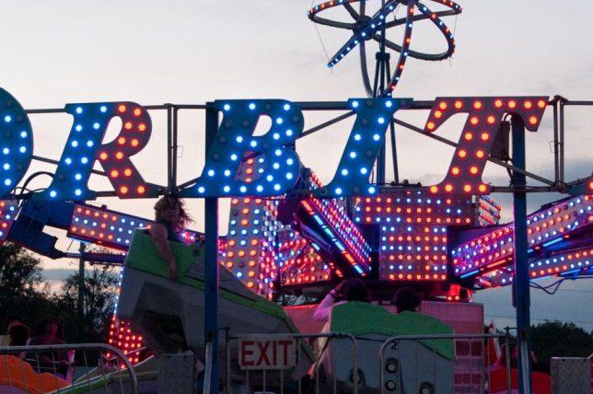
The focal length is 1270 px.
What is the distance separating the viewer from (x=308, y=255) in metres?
19.5

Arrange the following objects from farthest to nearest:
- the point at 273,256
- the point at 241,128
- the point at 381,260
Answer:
the point at 381,260
the point at 273,256
the point at 241,128

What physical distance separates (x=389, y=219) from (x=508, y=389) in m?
8.93

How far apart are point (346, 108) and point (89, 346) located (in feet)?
7.60

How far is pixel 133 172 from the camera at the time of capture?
866cm

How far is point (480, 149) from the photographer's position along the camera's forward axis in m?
8.24

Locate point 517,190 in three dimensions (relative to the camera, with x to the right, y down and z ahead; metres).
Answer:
(1.41, -0.04, 8.08)

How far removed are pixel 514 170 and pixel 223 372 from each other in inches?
102

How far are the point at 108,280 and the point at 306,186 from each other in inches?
2172

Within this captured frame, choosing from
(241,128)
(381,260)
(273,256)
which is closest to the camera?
(241,128)

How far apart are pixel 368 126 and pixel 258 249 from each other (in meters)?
6.48

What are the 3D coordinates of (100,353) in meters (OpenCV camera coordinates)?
(-1.23, 0.99, 8.12)

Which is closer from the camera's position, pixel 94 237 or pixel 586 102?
pixel 586 102

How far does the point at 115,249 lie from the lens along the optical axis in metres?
17.9

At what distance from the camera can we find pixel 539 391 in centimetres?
1397

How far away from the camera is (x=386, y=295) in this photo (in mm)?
18605

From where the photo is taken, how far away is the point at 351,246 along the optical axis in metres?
17.2

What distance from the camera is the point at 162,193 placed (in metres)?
8.46

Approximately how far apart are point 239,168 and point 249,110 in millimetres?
402

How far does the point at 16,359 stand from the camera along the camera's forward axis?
1045cm

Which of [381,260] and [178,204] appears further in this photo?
[381,260]

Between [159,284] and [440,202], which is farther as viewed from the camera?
[440,202]

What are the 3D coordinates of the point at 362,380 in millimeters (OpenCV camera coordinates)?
(453, 1261, 8720)
